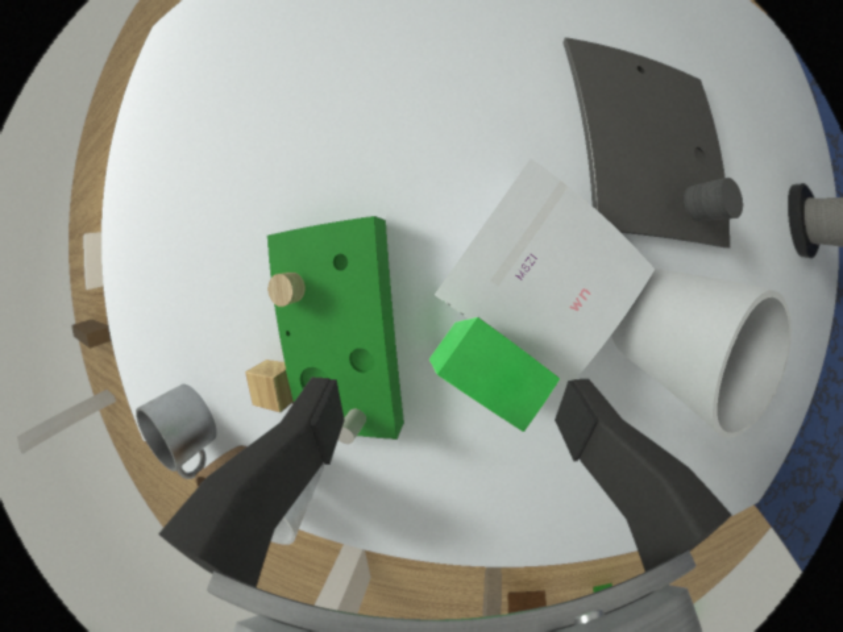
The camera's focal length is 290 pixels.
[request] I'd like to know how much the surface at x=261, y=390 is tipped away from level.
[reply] Around 0°
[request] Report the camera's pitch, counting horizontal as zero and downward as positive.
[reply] Around 74°
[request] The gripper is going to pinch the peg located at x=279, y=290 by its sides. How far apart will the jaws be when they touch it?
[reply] Around 22 millimeters
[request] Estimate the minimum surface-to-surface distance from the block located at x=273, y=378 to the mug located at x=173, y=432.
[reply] Around 132 millimeters
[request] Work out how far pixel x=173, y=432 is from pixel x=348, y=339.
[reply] Around 253 millimeters
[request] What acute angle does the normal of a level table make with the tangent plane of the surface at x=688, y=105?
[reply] Around 90°
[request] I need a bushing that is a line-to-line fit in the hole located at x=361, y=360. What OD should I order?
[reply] Around 18 millimeters
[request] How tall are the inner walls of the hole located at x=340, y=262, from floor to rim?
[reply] Around 5 millimeters
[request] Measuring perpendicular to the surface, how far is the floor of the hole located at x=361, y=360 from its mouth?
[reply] Around 4 millimeters
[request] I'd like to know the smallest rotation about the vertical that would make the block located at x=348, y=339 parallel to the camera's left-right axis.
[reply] Around 86°
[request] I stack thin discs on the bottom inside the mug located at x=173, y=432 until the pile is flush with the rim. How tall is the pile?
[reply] Around 72 millimeters
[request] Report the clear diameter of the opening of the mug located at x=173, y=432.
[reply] Around 82 millimeters
